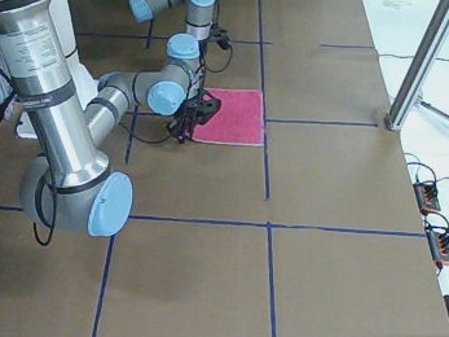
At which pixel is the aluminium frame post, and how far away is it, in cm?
(439, 43), 118.9 cm
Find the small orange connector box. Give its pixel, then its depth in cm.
(426, 192), 137.9 cm
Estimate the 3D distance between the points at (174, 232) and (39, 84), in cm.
59.3
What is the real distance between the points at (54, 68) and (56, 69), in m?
0.004
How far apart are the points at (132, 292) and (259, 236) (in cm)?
35.5
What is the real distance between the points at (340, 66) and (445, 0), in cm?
50.6
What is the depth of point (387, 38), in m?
1.89
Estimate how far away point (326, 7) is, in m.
1.83
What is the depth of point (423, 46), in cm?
123.1
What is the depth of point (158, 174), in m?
1.34
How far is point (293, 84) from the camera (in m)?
1.56
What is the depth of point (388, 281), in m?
1.14
